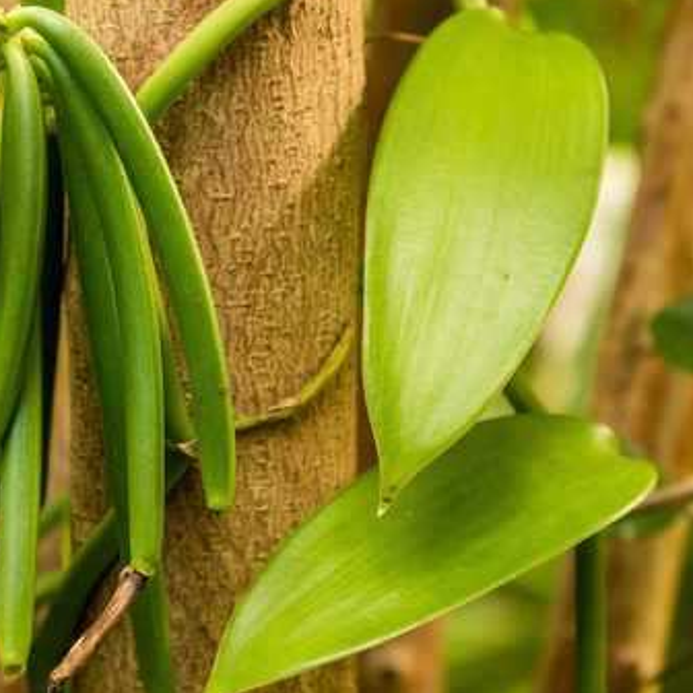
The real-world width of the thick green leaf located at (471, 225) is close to 2.1 inches.
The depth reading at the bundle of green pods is 23.9 inches.
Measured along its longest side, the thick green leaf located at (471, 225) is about 4.9 inches.
